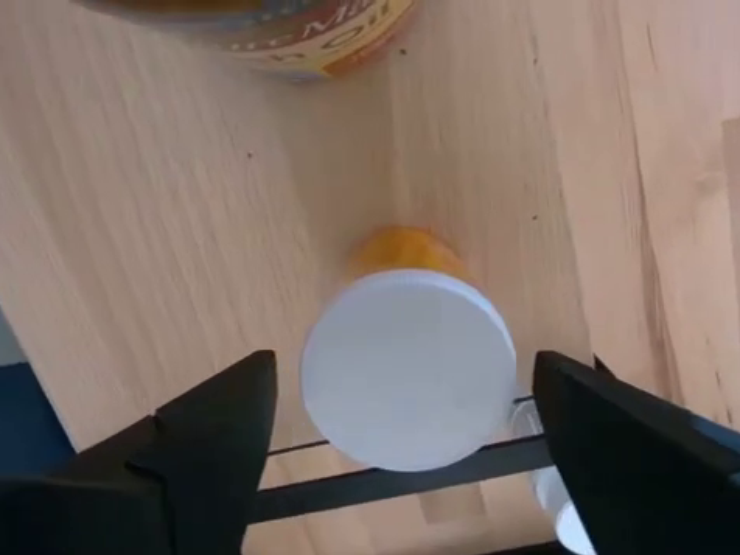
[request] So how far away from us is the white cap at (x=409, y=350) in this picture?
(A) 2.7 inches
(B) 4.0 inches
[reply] (B)
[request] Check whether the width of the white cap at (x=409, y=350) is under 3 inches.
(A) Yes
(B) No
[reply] (A)
